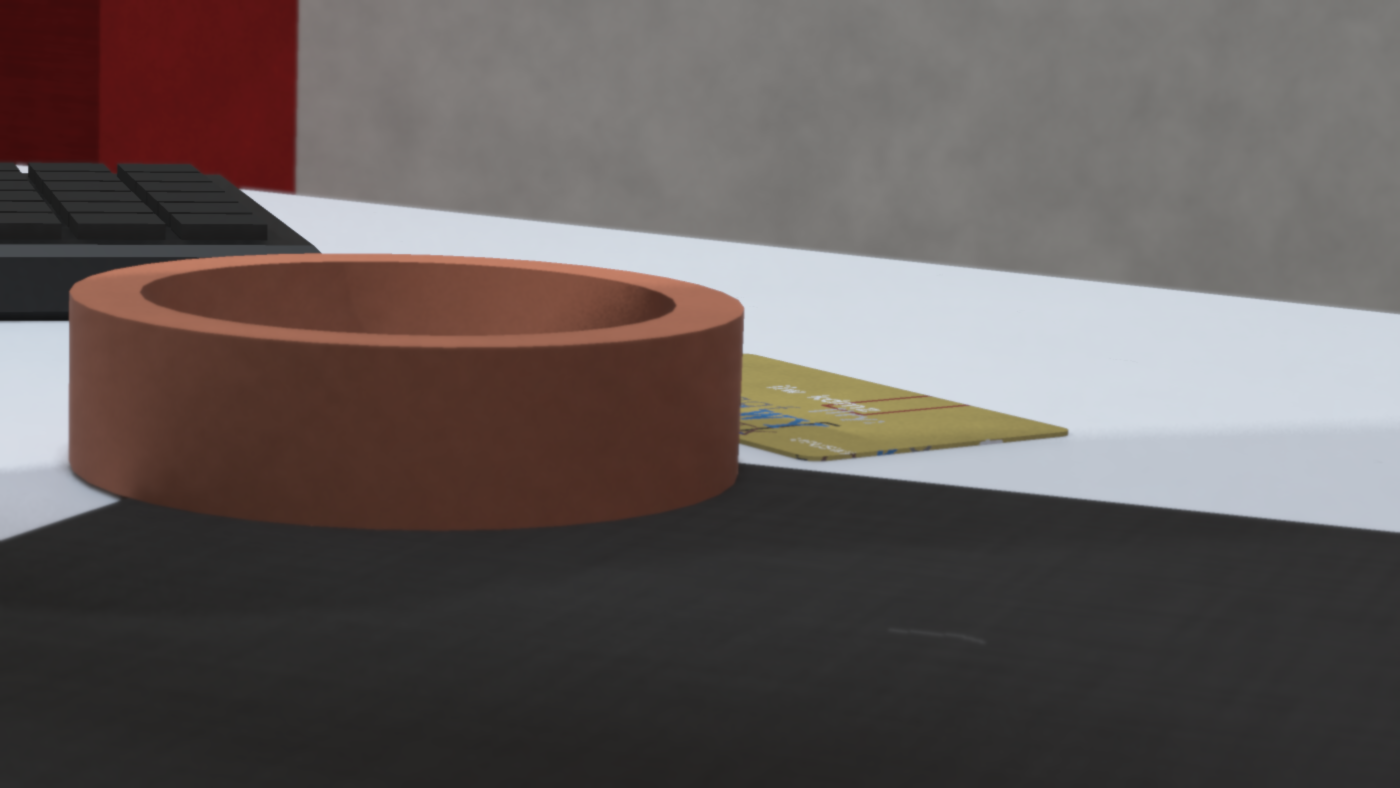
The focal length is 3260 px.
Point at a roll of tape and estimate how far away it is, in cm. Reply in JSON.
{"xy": [404, 395], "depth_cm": 41.9}
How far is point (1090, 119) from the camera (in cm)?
256.9
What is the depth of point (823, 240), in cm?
256.5
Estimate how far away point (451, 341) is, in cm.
42.4
